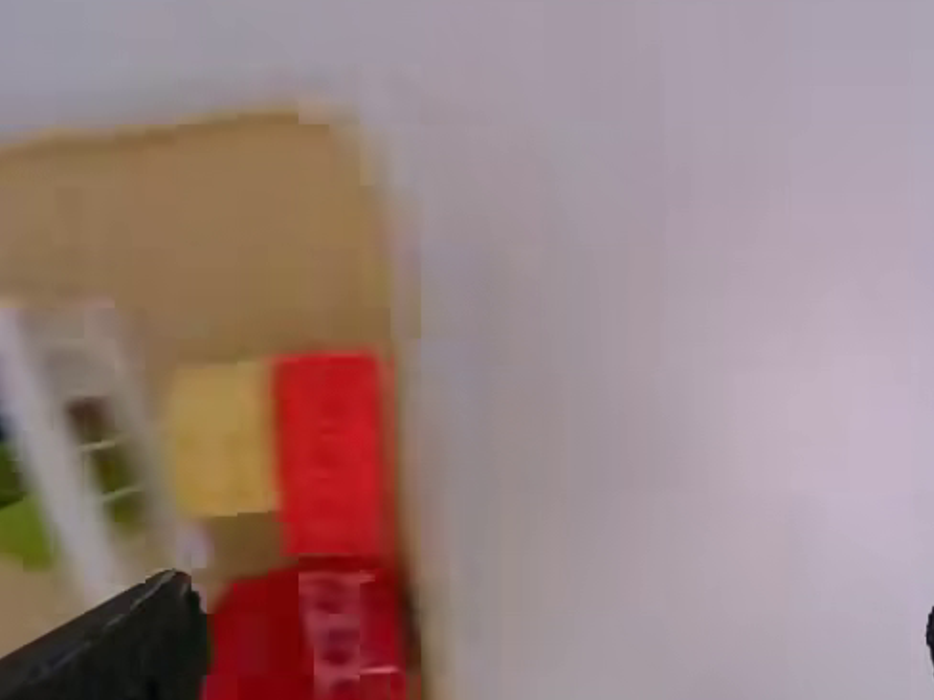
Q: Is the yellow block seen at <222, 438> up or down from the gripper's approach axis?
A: Move down.
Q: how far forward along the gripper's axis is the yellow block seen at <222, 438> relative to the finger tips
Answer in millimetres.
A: Roughly 123 millimetres.
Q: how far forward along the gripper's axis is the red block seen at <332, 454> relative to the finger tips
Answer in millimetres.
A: Roughly 124 millimetres.
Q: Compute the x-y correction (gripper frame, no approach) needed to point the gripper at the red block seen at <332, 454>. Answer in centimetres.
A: Go 7.2 centimetres to the left and 6.0 centimetres down.
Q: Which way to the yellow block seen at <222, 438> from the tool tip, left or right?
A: Left, that's it.
